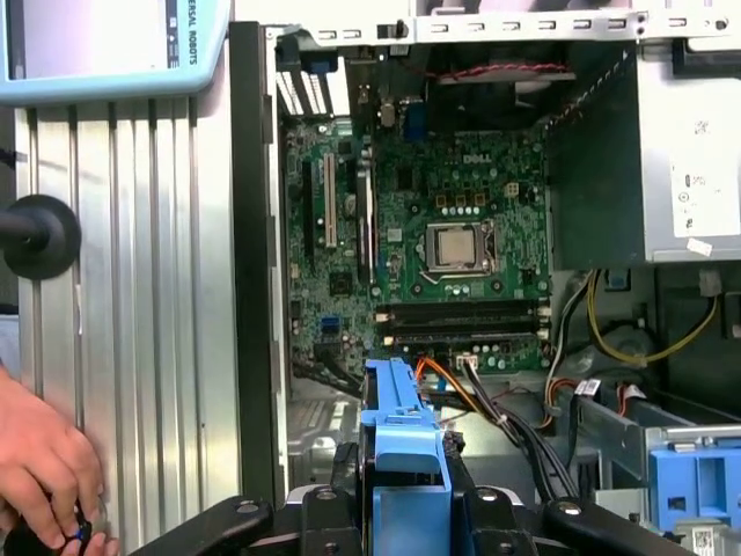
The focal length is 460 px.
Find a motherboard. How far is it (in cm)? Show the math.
Location: (418, 238)
Edges: (288, 244), (547, 248)
Apparent span = √((547 - 288)² + (248 - 244)²) = 259 px
True span ≈ 24.3 cm
Depth = focal length × true span / apparent span = 460 × 24.3 / 259 = 43.2 cm
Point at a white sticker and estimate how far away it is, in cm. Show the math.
Location: (706, 209)
Edges: (701, 119), (708, 236)
Apparent span = √((708 - 701)² + (236 - 119)²) = 117 px
True span ≈ 7.5 cm
Depth = focal length × true span / apparent span = 460 × 7.5 / 117 = 29.5 cm
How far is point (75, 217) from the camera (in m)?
0.447
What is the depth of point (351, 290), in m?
0.427
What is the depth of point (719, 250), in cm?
28.9
